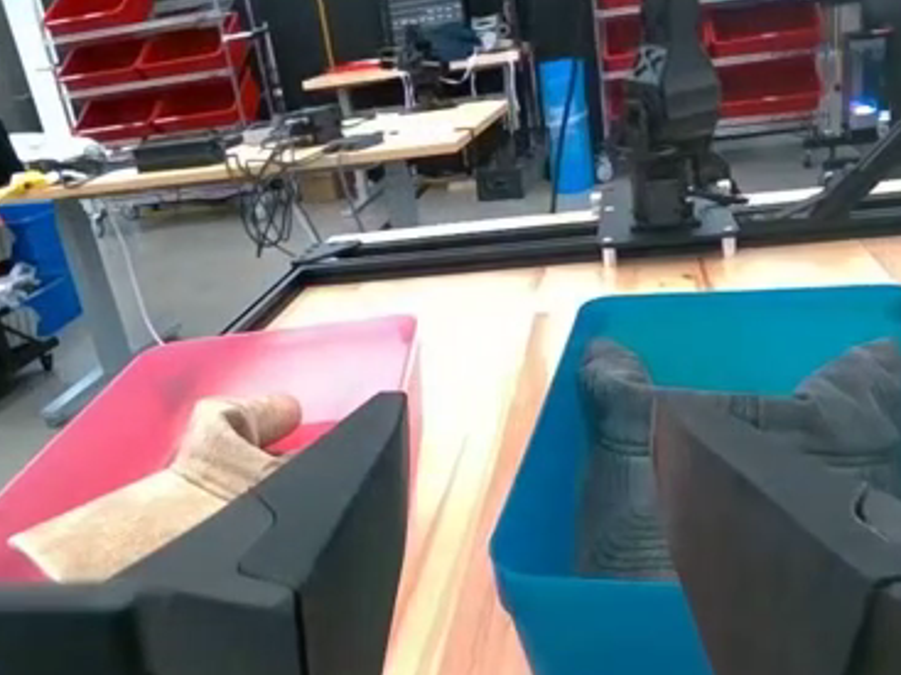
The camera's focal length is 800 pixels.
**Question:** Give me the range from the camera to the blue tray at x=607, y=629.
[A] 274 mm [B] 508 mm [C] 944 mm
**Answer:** A

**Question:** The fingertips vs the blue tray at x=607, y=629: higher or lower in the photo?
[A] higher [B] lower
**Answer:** A

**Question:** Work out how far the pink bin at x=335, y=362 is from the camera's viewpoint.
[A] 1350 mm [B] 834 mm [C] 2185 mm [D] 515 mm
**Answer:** D

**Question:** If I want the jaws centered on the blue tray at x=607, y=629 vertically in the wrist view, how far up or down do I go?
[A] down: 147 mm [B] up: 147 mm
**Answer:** A

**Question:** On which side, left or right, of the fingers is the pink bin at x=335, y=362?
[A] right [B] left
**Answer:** B

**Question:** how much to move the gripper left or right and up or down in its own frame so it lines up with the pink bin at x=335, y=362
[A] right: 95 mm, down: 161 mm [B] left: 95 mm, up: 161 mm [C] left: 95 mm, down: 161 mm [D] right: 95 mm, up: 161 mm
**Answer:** C

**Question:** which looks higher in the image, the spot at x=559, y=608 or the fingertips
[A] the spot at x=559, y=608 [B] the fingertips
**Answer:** B

